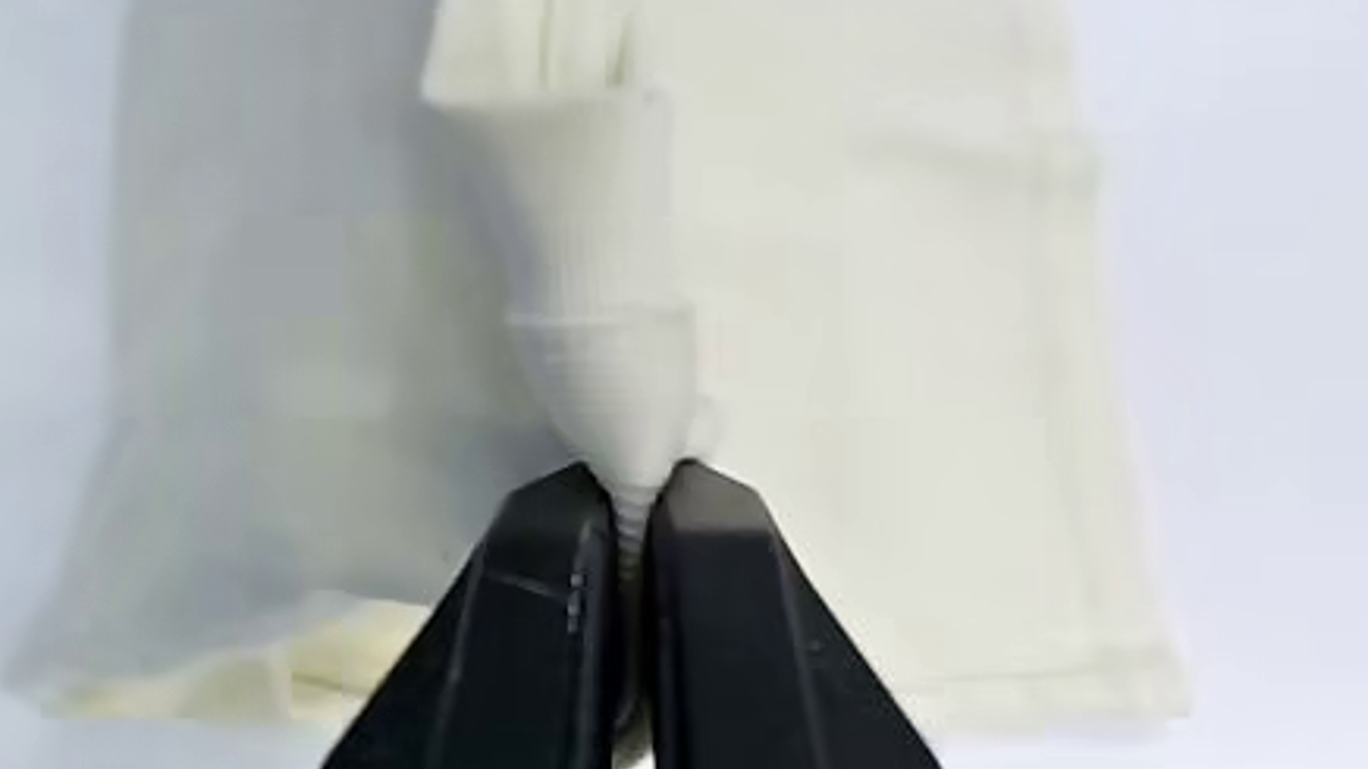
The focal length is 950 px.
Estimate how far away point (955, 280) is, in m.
0.272
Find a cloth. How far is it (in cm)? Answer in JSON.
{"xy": [870, 171], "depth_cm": 27.5}
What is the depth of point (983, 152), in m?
0.285
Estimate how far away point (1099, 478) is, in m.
0.265
